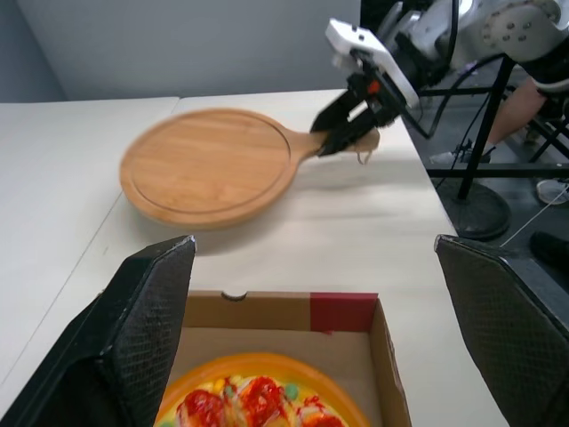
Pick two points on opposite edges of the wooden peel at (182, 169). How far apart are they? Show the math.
Real span: about 19.6 cm
Edges: (120, 169), (296, 169)
Apparent span = 296 - 120 = 176 px
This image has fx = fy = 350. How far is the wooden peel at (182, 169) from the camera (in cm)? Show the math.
Depth = focal length * real span / apparent span = 350 * 19.6 / 176 = 39.0 cm
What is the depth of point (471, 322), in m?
0.084
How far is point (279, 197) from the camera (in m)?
0.356
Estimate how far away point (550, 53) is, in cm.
30.3
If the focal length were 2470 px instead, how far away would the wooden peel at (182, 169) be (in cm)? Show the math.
Depth = focal length * real span / apparent span = 2470 * 19.6 / 176 = 275.1 cm
